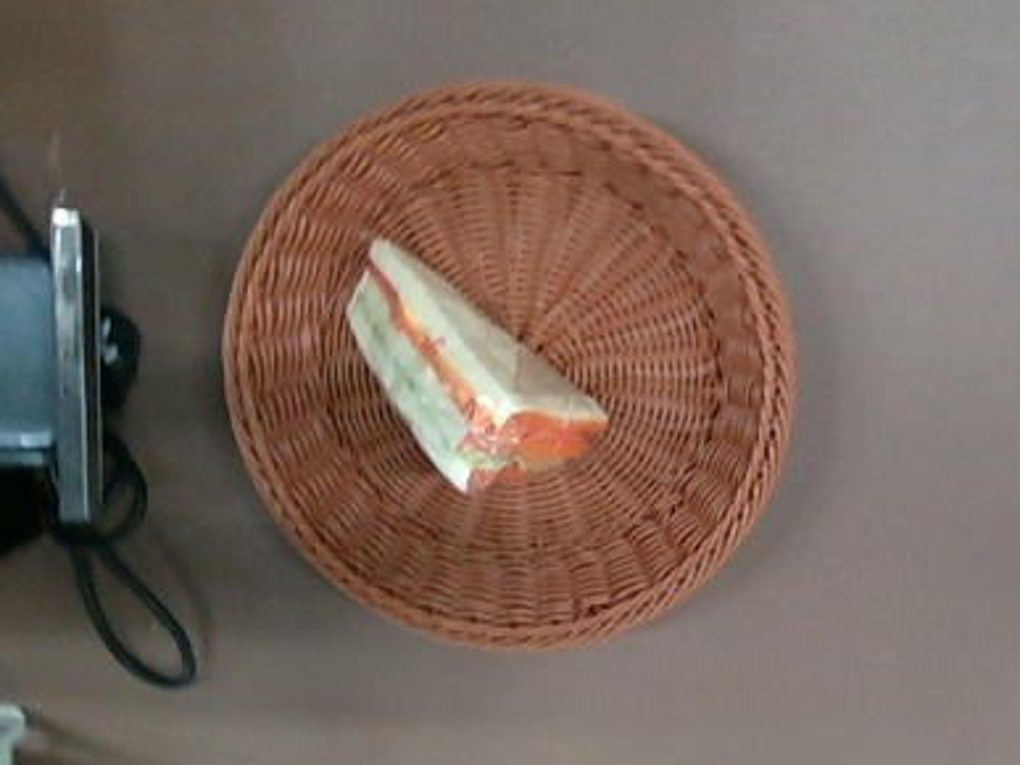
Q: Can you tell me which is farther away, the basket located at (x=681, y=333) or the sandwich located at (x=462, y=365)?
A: The basket.
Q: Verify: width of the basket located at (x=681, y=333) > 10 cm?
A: Yep.
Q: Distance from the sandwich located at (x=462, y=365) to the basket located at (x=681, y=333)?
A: Approx. 136 mm.
